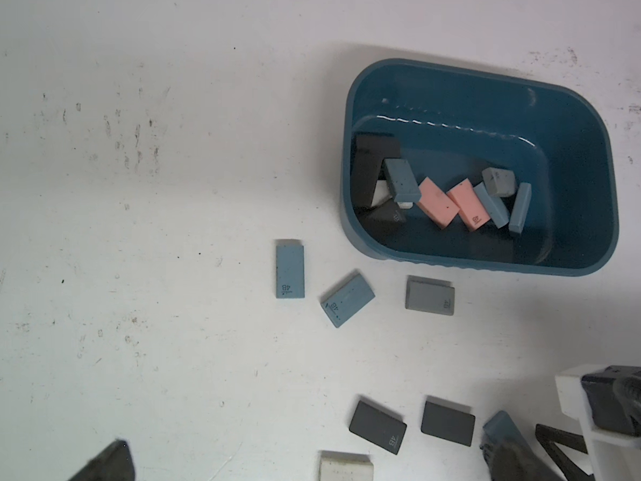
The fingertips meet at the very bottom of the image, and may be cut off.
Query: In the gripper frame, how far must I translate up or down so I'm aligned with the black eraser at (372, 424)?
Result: For the arm to point straight at the black eraser at (372, 424), its up/down shift in the gripper's own frame is 0.172 meters down.
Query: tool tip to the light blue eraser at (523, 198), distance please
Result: 0.339 meters away.
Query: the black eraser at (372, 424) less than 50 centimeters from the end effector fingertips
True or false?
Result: True
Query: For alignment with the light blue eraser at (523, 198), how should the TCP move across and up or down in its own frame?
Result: Move the gripper 0.201 meters right and 0.025 meters down.
